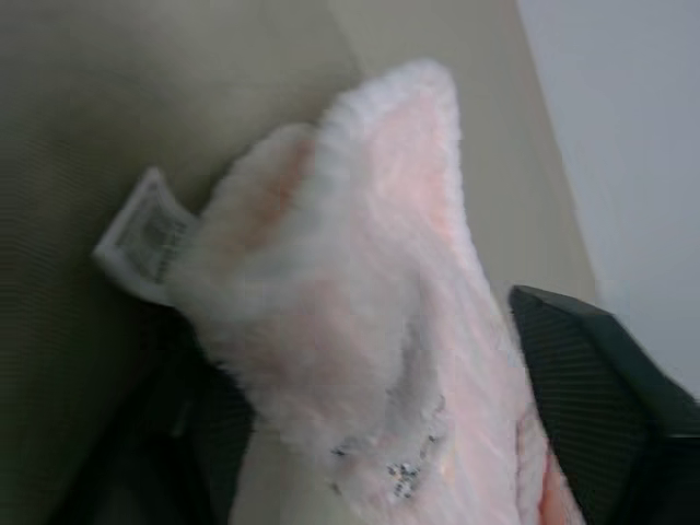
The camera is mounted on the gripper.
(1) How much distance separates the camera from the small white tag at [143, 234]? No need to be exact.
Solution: 8 centimetres
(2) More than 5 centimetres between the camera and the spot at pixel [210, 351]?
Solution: yes
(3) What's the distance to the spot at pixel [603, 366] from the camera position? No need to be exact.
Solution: 7 centimetres
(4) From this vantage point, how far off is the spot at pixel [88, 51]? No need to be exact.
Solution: 8 centimetres
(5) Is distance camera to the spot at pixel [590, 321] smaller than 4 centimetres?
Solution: no
